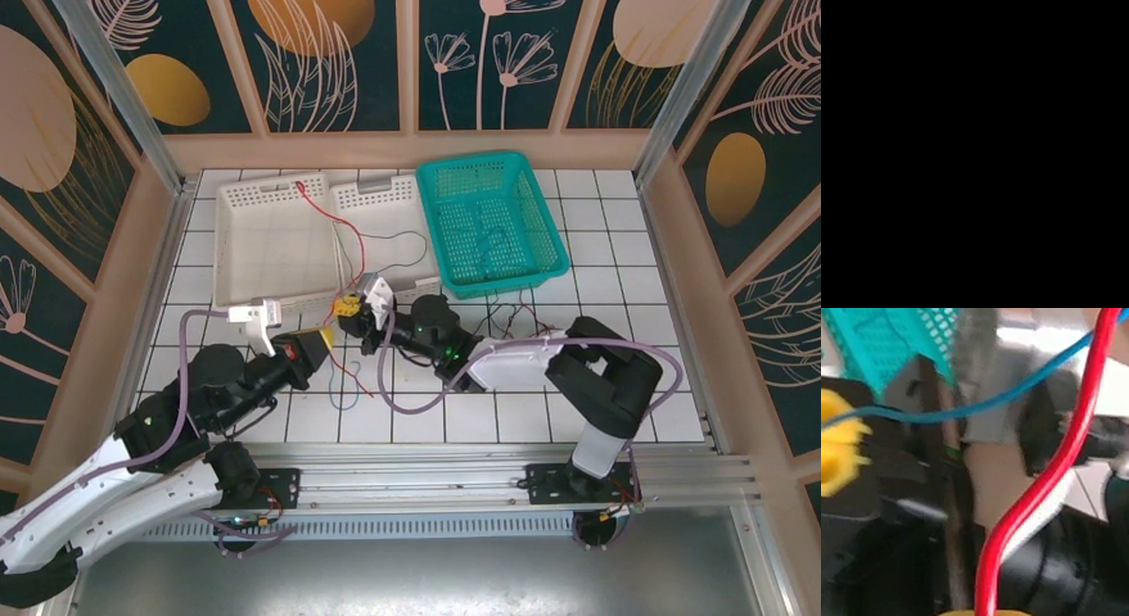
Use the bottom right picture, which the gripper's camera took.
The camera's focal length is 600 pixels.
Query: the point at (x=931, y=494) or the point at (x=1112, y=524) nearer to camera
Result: the point at (x=931, y=494)
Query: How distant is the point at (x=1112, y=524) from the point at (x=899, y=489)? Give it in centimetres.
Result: 8.3 cm
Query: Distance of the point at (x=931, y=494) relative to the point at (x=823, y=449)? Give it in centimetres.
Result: 3.2 cm
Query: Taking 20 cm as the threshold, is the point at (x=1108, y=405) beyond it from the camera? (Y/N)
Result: N
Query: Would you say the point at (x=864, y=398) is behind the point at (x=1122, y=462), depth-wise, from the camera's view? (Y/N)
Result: Y
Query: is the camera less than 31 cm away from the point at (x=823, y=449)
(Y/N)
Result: Y
